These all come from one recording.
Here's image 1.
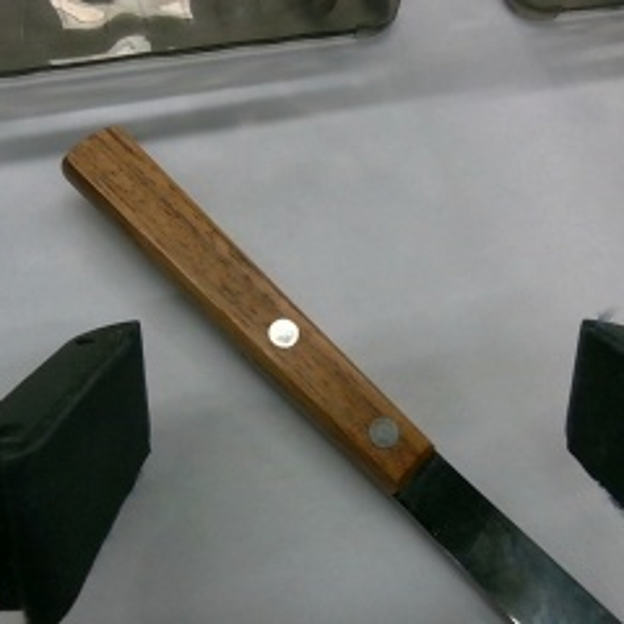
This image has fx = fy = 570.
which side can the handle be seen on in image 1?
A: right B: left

B

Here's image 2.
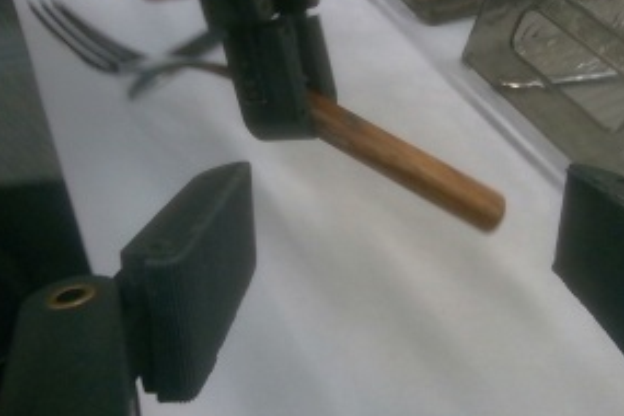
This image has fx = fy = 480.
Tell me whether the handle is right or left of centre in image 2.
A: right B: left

A

